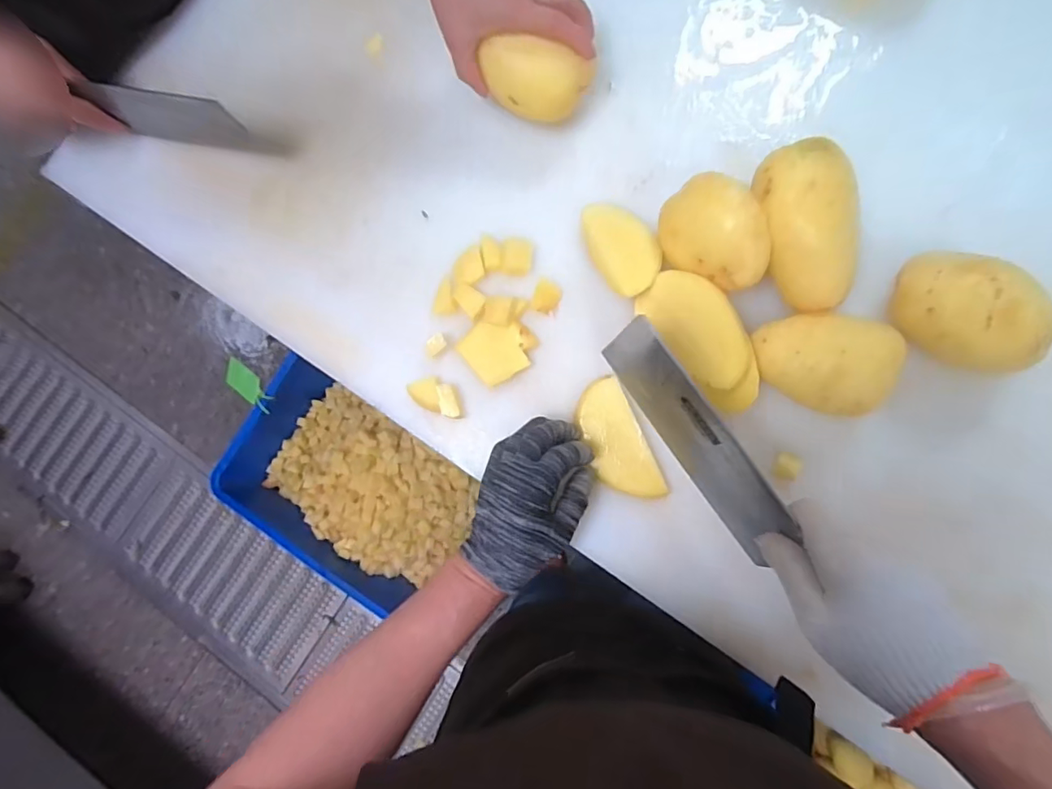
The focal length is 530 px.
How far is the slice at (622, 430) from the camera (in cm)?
45.2
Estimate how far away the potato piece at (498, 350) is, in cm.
47.3
